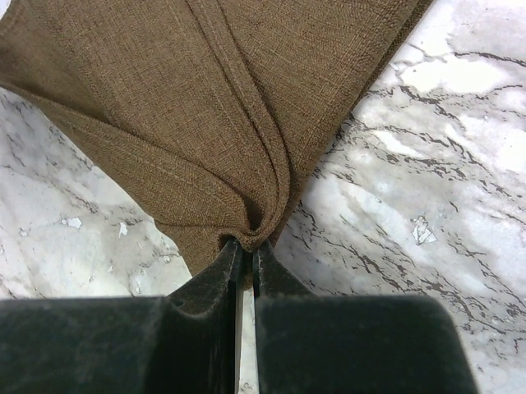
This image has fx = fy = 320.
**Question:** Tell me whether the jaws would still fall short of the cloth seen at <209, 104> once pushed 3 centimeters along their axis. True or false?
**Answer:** True.

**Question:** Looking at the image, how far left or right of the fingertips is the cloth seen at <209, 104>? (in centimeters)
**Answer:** left 2.1

